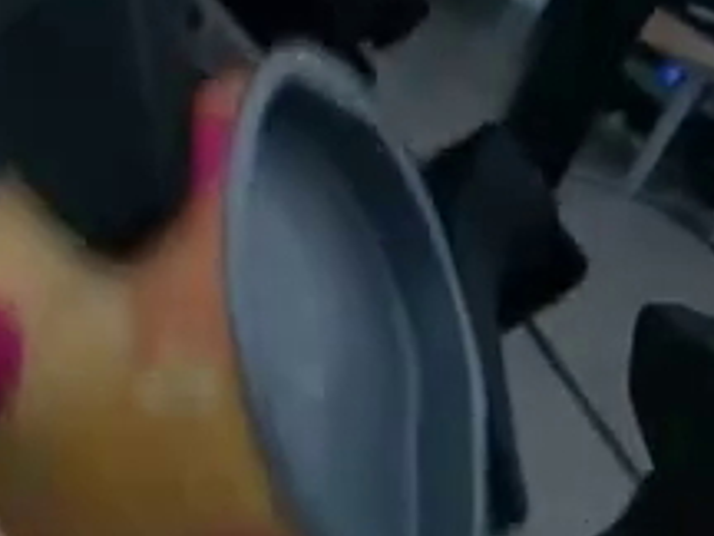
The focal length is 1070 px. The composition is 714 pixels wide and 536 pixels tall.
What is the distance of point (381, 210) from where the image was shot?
0.148 metres

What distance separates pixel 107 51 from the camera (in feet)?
0.344

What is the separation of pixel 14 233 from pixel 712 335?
67 millimetres

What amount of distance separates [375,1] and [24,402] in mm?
122

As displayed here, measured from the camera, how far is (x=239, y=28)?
7.30 inches

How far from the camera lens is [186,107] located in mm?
107

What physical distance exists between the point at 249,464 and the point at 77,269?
0.025 m

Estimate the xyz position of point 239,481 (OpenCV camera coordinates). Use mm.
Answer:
(-11, 19, 96)

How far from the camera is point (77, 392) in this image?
0.099 meters

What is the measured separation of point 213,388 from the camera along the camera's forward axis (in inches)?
3.73

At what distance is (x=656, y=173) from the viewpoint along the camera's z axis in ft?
17.266

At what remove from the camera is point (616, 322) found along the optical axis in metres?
4.400

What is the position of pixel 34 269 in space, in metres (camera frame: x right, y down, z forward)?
(-0.032, 0.000, 0.103)

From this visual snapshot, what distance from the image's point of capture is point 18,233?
0.348 ft

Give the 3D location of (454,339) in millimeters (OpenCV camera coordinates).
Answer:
(13, 9, 150)

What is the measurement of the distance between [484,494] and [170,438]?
50 mm
